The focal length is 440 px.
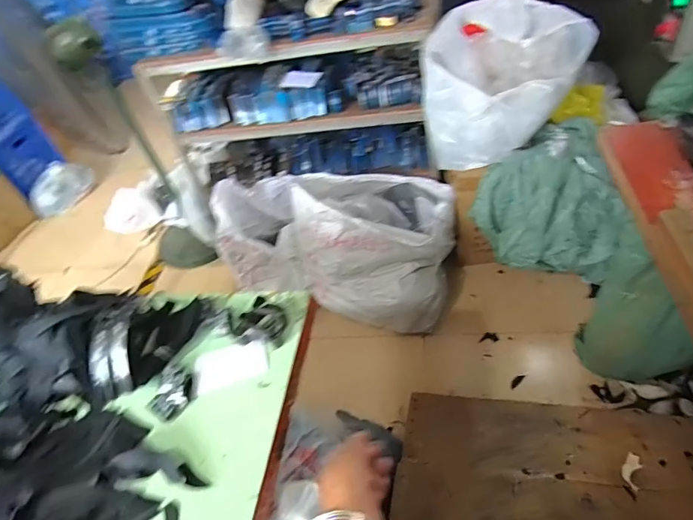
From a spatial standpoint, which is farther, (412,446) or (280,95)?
(280,95)

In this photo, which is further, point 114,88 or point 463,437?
point 114,88

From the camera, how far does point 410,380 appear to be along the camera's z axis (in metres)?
1.736

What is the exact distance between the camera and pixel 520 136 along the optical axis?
1.444 m

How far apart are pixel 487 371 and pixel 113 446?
125.6 cm

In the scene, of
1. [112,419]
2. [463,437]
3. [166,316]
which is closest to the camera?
[112,419]

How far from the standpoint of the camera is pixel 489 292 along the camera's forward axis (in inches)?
73.49

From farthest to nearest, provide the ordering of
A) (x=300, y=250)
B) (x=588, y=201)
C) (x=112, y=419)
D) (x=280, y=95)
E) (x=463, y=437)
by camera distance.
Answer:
(x=300, y=250)
(x=280, y=95)
(x=588, y=201)
(x=463, y=437)
(x=112, y=419)

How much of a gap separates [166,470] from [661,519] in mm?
1211

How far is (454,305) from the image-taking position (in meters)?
1.827

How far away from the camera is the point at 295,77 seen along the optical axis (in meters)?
1.661

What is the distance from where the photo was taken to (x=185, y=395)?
93.5 centimetres

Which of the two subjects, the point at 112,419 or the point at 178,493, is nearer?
the point at 178,493

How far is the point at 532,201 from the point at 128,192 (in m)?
2.097

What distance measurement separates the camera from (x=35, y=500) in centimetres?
78.9

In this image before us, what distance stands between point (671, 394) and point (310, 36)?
171.4 cm

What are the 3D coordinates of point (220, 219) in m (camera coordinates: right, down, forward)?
(-0.470, -0.153, 1.721)

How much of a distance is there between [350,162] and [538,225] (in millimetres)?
875

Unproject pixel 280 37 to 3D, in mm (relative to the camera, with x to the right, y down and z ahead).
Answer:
(-219, -764, 1549)

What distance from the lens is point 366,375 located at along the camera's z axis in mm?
1788

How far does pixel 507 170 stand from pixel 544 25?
46.3cm

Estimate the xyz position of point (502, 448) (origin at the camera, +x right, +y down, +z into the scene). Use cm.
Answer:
(48.5, 57.9, 128.8)

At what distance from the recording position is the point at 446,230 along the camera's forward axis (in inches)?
67.64
